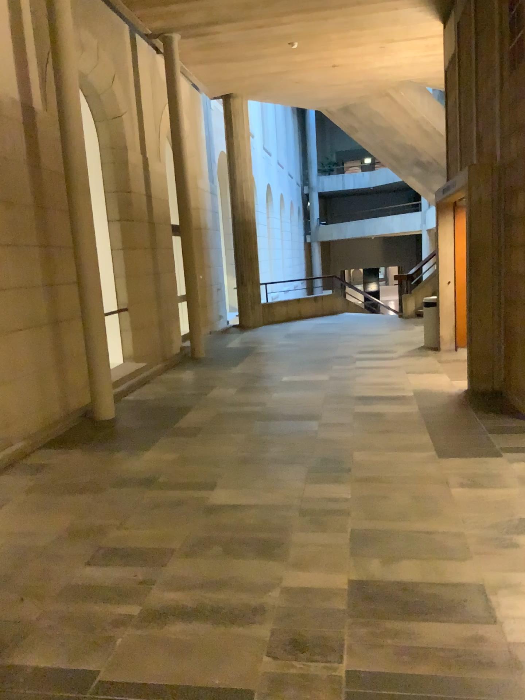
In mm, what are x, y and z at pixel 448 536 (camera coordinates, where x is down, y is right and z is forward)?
(1005, 971, 3027)

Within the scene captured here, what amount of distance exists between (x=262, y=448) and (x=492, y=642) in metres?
2.56

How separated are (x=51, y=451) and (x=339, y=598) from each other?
318 centimetres

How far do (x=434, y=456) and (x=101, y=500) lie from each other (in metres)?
2.32

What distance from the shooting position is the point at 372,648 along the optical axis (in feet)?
7.30

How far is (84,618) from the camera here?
2541 mm

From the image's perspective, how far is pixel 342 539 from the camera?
10.1ft

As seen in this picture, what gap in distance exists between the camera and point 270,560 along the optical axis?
9.53ft

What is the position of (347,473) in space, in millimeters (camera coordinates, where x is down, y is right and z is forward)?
(890, 585, 3973)

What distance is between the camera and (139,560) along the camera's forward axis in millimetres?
3000

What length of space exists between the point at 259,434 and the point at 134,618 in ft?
8.25

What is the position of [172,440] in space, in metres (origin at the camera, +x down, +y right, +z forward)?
(0.83, -0.76, 4.96)

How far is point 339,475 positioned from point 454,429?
1.28 m

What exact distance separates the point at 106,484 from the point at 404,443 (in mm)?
2230

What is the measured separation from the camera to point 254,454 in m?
4.49

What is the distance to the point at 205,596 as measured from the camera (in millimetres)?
2643

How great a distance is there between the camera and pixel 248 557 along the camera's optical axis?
9.68 ft

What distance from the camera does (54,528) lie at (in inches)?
136
